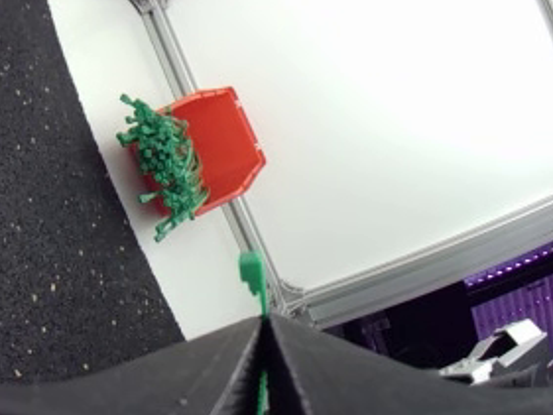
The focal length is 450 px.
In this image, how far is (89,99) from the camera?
0.515 m

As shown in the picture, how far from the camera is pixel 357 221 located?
0.854 meters

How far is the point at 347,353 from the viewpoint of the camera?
0.241 feet

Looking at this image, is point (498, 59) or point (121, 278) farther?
point (498, 59)

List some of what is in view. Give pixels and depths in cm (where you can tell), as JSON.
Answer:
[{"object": "tie", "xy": [254, 276]}, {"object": "red box", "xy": [213, 140], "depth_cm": 71.8}]

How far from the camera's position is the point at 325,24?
783 mm

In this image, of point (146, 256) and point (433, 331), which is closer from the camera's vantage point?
point (146, 256)

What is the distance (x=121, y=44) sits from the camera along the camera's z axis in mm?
664

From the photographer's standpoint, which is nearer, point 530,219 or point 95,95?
point 95,95

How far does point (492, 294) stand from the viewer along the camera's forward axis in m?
2.431

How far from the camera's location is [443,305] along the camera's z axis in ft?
6.372

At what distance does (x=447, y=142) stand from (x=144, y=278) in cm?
60.3

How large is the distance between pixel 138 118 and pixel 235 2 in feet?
1.493

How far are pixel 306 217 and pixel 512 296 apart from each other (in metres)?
2.220

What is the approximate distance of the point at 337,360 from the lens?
69mm

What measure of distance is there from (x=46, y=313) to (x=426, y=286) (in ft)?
2.278

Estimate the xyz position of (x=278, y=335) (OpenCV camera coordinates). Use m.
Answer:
(0.000, 0.026, 0.090)

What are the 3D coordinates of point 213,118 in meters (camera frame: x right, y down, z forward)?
(-0.104, -0.146, 0.722)
